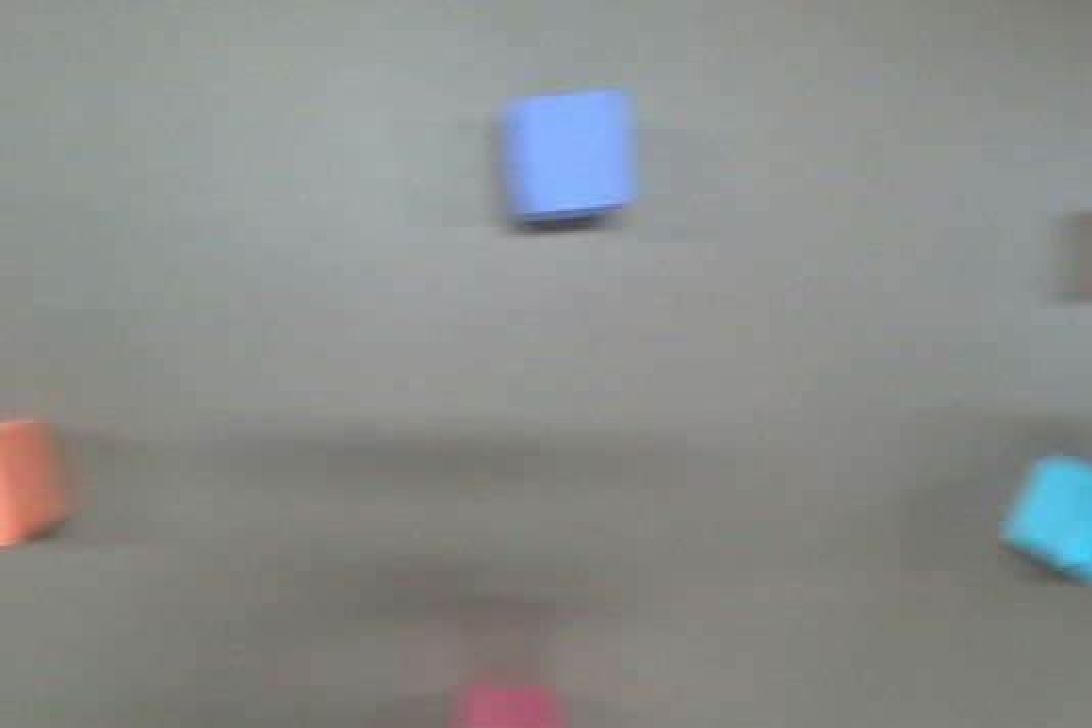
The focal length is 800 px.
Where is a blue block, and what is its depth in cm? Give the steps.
Location: (567, 140)
Endpoints: (565, 95), (575, 217)
Size in the image = sqrt((575 - 565)**2 + (217 - 95)**2) = 122 px
Actual size ~ 6.3 cm
Distance = focal length * actual size / size in the image = 800 * 6.3 / 122 = 41.3 cm
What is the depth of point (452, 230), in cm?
48.1
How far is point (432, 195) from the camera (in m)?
0.475
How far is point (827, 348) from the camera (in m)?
0.519
